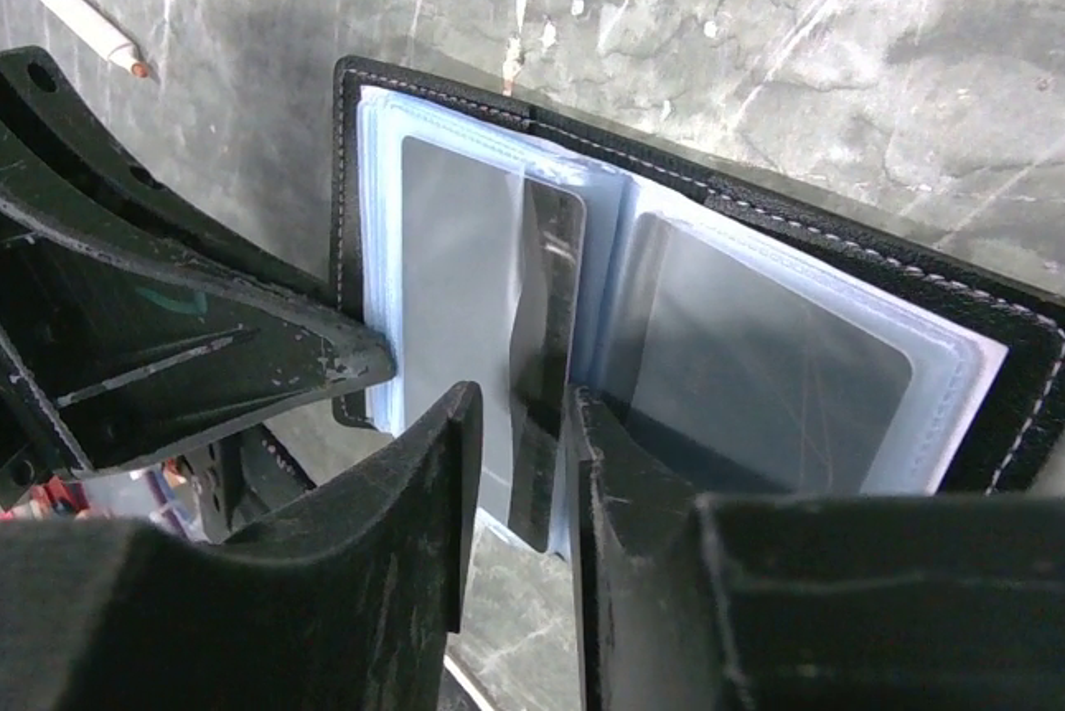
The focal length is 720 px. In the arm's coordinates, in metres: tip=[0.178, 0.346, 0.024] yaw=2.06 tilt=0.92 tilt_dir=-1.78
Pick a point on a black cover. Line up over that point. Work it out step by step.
Black cover: pixel (1049, 330)
Where the gripper would land: (535, 396)
Offset right in the image ≈ 0.085 m
Offset up in the image ≈ 0.035 m
Image right, in the arm's axes = (cos(yaw), sin(yaw)) = (cos(2.06), sin(2.06)) = (-0.470, 0.883)
Image up, in the arm's axes = (-sin(yaw), cos(yaw)) = (-0.883, -0.470)
Move = offset right · image right + offset up · image up = 0.085 · (-0.470, 0.883) + 0.035 · (-0.883, -0.470) = (-0.071, 0.059) m
Goal = tip + move = (0.178, 0.346) + (-0.071, 0.059) = (0.107, 0.405) m
Distance to move = √((-0.071)² + 0.059²) = 0.092 m
Lined up already (within 0.02 m)? 0.092 ≥ 0.02, so no
